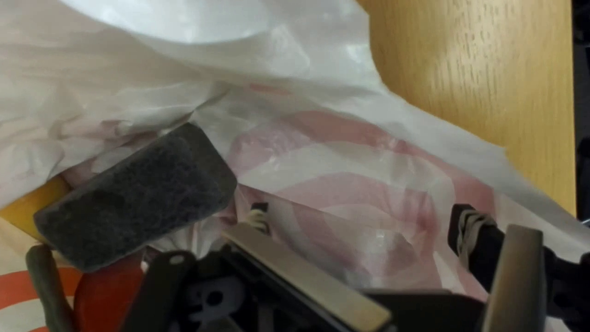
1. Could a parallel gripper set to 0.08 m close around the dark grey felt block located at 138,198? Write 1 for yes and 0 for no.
1
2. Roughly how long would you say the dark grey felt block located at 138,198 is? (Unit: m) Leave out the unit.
0.118
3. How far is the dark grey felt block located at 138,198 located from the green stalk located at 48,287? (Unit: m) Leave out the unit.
0.089
